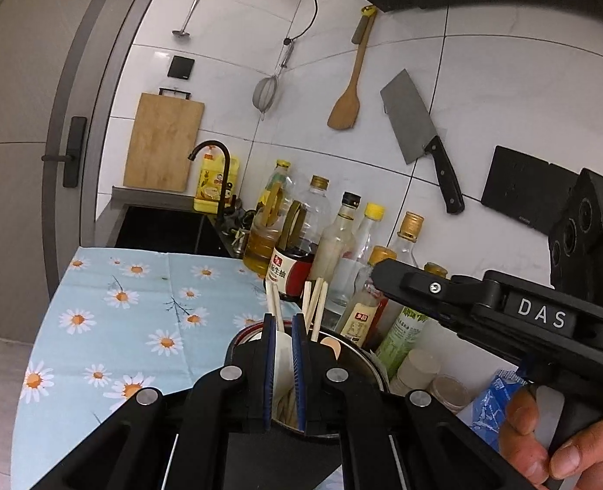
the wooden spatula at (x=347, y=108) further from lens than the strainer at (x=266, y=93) No
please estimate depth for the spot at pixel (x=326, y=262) 19.1 in
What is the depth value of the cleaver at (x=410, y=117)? 15.9 in
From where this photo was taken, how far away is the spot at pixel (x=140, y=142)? 32.0 in
